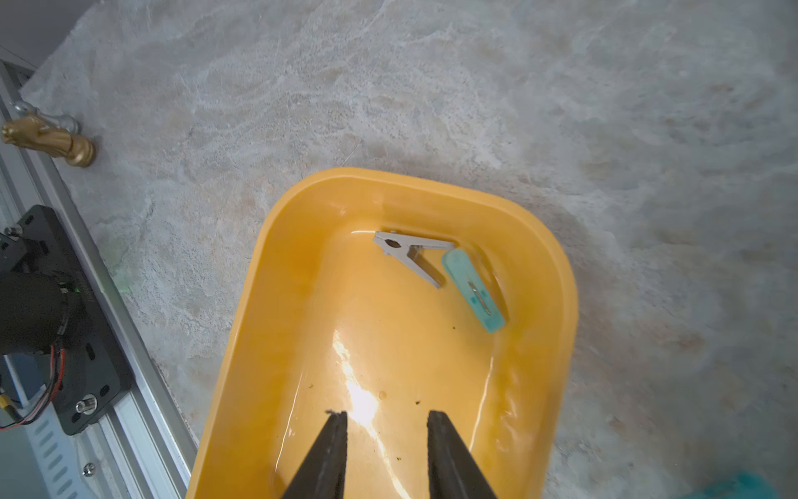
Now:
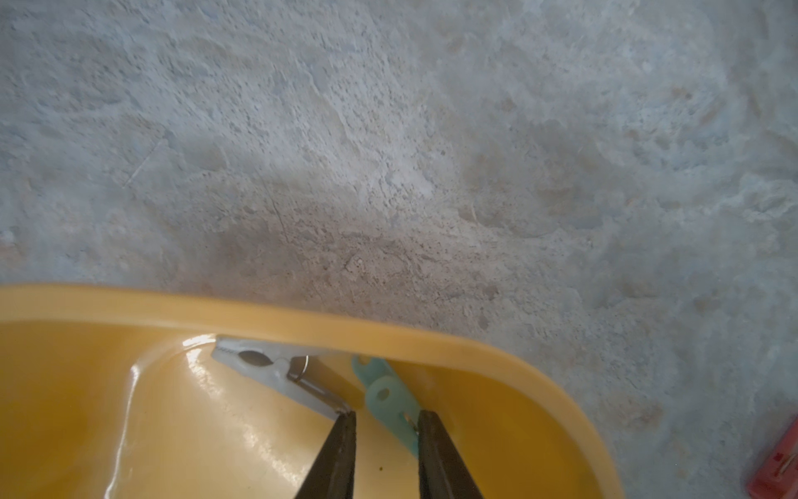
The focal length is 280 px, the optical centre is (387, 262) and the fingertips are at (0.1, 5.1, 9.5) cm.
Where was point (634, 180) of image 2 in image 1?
[670, 155]
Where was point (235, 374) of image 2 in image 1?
[382, 251]
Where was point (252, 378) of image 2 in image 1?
[390, 254]
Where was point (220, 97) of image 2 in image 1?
[387, 122]
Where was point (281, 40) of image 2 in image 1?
[419, 91]
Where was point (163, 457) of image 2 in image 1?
[340, 290]
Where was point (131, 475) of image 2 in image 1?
[323, 296]
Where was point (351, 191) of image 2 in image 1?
[450, 166]
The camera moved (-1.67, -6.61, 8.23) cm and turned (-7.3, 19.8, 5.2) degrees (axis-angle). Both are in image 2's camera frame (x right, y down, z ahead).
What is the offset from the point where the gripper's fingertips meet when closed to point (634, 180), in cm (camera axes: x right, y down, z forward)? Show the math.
Same point in image 1: (670, 155)
Lens distortion: small
Corrected for the turn = (670, 155) rotated by (7.3, -19.8, -5.2) degrees = (520, 124)
Parallax in x = 520 - 634 = -114 px
Pixels from centre = 520 - 387 = 133 px
Depth = (focal length * move right - pixels from centre * move ahead) / parallax = (280 * (-1.67) - 133 * 8.23) / (-114) = (-467.6 - 1094.59) / (-114) = -1562.19 / (-114) = 13.7 cm
Right of the camera ~ 12.1 cm
Down from the camera ~ -3.8 cm
From the fingertips = (right, down, depth) - fingertips = (12.1, -3.8, 13.7) - (0.1, 5.1, 9.5) = (12.0, -8.9, 4.2) cm
Would closing now pinch that exact spot? no
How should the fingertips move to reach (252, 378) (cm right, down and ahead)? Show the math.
Same point in image 1: (390, 254)
Lens distortion: small
Corrected for the turn = (390, 254) rotated by (7.3, -19.8, -5.2) degrees = (286, 220)
Parallax in y = 220 - 378 = -158 px
Pixels from centre = 220 - 262 = -42 px
Depth = (focal length * move down - pixels from centre * move ahead) / parallax = (280 * (-6.61) - (-42) * 8.23) / (-158) = (-1850.8 - (-345.66)) / (-158) = -1505.14 / (-158) = 9.5 cm
Right of the camera ~ -4.6 cm
Down from the camera ~ 3.6 cm
From the fingertips = (right, down, depth) - fingertips = (-4.6, 3.6, 9.5) - (0.1, 5.1, 9.5) = (-4.7, -1.5, 0.0) cm
Would closing now pinch that exact spot? maybe
